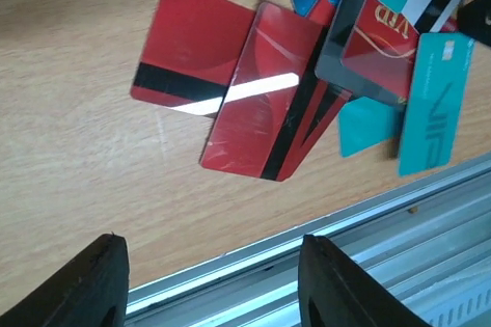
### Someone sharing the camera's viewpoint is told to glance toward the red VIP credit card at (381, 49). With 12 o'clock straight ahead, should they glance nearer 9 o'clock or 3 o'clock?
3 o'clock

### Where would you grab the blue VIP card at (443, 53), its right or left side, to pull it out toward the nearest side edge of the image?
Right

